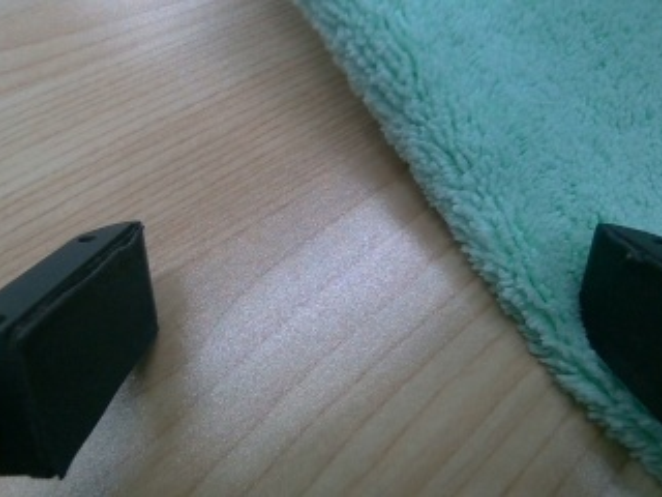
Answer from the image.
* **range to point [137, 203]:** 4 in
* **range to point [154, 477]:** 3 in
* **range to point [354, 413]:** 3 in
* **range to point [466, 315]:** 4 in
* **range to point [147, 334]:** 4 in
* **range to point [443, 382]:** 4 in
